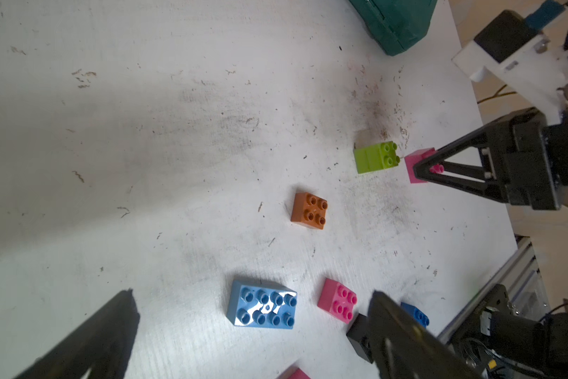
1. If the pink lego brick @ 338,299 were moved across to the opposite side of the gripper, which way would it go in the image, left or right?
left
2. If a rail moved the gripper sideways until it reached the pink lego brick @ 338,299, would it carry the gripper right or left in the camera image?
right
3. If detections are sorted by top-left-origin y in descending order, which comes first, the pink lego brick @ 338,299 or the orange brick @ 310,206?
the pink lego brick
4. If this photo were placed immediately to the right of another photo, would the lime green brick @ 373,158 be closer to the join than to this photo's outer edge?
no
